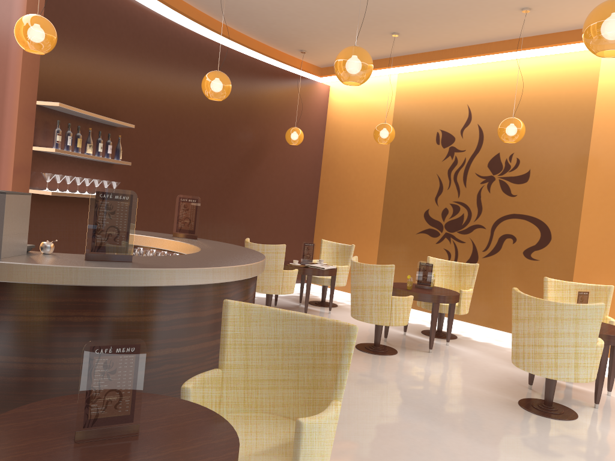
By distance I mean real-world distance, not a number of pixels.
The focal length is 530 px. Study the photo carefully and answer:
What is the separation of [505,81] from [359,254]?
11.8 feet

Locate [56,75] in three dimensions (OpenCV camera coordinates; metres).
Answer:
(-2.56, -1.58, 5.43)

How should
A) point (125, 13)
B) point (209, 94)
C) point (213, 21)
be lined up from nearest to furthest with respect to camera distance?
1. point (209, 94)
2. point (125, 13)
3. point (213, 21)

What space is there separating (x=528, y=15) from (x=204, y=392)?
577cm

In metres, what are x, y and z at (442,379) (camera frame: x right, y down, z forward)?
(1.31, 1.45, 5.16)

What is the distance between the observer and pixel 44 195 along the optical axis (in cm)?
545

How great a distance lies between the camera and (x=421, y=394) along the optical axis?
4656 millimetres

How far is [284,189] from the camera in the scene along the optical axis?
368 inches

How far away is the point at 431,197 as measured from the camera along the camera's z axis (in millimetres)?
8255

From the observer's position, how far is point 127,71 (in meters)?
6.48

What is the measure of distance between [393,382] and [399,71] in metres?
5.53

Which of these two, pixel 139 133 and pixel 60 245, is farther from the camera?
pixel 139 133

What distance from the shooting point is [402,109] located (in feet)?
28.6

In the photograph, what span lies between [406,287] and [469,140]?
273 centimetres

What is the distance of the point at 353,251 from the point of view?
8.38 m

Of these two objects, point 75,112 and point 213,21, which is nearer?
point 75,112

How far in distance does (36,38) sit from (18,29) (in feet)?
0.48

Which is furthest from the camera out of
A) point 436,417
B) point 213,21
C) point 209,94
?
point 213,21

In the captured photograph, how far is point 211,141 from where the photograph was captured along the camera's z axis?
797 centimetres

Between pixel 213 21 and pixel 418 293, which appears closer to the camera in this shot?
pixel 418 293

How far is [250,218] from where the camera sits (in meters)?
8.81

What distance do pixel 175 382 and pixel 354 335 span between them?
133cm

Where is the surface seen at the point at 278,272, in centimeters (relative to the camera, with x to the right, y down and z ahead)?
(-37, 55, 688)
